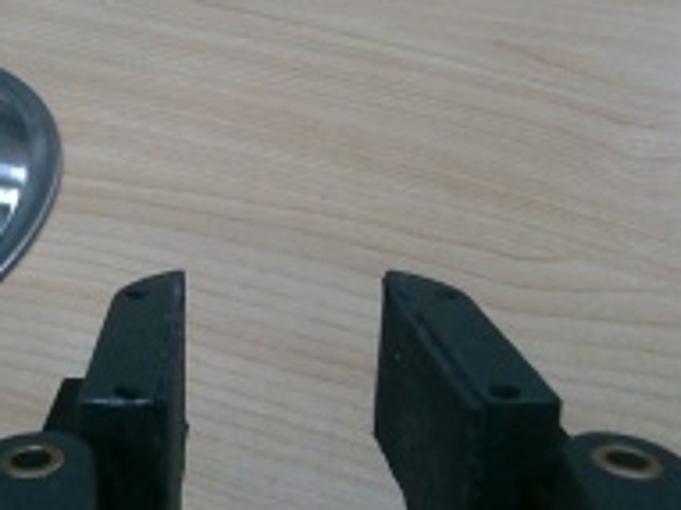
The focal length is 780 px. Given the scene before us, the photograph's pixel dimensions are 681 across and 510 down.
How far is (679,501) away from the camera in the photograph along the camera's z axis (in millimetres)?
69

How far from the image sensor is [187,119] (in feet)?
0.84

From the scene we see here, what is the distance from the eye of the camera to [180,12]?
297 millimetres

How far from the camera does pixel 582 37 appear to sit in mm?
290

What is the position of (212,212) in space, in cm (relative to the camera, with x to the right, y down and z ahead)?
(-3.9, -1.3, 22.9)

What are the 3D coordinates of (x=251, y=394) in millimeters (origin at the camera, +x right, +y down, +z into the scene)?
(-23, 34, 190)

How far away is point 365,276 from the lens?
0.710 ft

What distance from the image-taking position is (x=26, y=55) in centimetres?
27.7

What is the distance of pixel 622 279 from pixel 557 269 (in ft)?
0.05

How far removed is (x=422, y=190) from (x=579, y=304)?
0.182ft

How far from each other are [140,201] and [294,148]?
0.05 meters

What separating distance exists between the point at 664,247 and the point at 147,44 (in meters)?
0.18

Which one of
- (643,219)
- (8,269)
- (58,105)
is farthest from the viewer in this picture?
(58,105)

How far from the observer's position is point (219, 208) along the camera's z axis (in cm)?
23.0

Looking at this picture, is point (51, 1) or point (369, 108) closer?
point (369, 108)

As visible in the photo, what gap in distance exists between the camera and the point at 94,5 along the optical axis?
0.983 feet

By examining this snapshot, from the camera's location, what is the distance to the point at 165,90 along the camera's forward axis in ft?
0.87

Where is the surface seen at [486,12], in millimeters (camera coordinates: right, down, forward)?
(52, -89, 299)

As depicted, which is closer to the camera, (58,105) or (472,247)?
(472,247)

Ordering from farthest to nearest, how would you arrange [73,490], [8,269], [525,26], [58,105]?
[525,26] > [58,105] > [8,269] > [73,490]

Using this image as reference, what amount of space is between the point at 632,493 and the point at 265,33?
0.25 metres

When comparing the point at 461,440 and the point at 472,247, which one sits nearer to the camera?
the point at 461,440
